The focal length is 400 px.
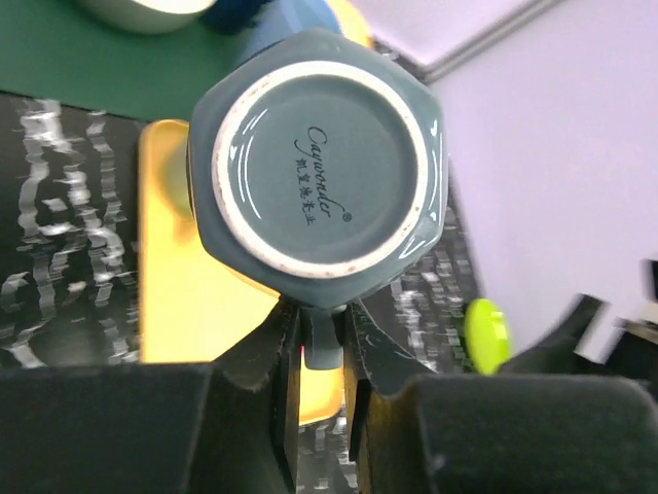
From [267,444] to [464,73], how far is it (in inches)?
38.16

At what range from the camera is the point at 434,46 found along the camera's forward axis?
854 mm

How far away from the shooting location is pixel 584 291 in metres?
0.72

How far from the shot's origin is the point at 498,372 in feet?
1.07

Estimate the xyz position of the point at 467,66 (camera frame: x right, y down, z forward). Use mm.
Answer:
(301, -406, 876)

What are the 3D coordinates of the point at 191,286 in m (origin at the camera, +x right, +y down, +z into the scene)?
(-0.129, 0.033, 0.373)

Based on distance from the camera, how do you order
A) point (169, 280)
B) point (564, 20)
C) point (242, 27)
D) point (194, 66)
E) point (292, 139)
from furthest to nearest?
point (564, 20) → point (242, 27) → point (194, 66) → point (169, 280) → point (292, 139)

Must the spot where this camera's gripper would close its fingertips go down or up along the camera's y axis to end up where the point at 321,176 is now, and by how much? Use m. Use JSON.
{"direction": "up", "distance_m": 0.039}

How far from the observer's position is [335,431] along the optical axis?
0.45 meters

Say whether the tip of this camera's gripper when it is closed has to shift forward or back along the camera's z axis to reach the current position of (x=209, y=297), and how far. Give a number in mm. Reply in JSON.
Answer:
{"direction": "forward", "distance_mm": 233}

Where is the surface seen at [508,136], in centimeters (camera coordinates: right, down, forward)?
(36.4, -23.4, 81.5)

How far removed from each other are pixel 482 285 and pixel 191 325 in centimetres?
61.0

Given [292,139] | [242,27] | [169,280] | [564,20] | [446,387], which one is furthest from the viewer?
[564,20]

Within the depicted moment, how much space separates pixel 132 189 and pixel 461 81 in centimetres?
77.4

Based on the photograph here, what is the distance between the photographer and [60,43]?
34.7 centimetres

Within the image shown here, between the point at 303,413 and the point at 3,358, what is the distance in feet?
0.87

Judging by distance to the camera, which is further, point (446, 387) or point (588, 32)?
point (588, 32)

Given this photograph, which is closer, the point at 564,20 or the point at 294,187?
the point at 294,187

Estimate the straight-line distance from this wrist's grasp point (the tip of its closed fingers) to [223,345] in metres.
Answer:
0.26

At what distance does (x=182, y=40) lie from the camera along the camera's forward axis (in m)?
0.44

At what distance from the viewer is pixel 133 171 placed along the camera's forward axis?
1.201 ft

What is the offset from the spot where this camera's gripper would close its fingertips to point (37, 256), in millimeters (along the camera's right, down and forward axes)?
(-218, -15, 148)

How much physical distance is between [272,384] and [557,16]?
3.064ft

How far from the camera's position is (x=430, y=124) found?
0.359 ft

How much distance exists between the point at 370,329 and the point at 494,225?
810mm

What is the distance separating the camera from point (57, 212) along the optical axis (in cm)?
31.4
